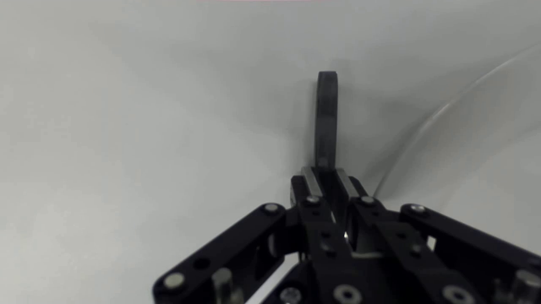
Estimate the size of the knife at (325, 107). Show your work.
Actual size ≈ 5.2 cm
Opposite edges: (324, 168), (327, 71)
Size in pixels = sqrt((327 - 324)^2 + (168 - 71)^2) = 97 px
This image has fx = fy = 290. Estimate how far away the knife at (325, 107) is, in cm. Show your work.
Distance from the camera = focal length * actual size / size in pixels = 290 * 5.2 / 97 = 15.5 cm
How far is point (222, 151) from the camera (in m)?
0.170
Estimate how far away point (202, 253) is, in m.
0.093
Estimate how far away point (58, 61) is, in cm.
16.2
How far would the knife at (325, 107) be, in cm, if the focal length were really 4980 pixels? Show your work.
Distance from the camera = focal length * actual size / size in pixels = 4980 * 5.2 / 97 = 267.0 cm
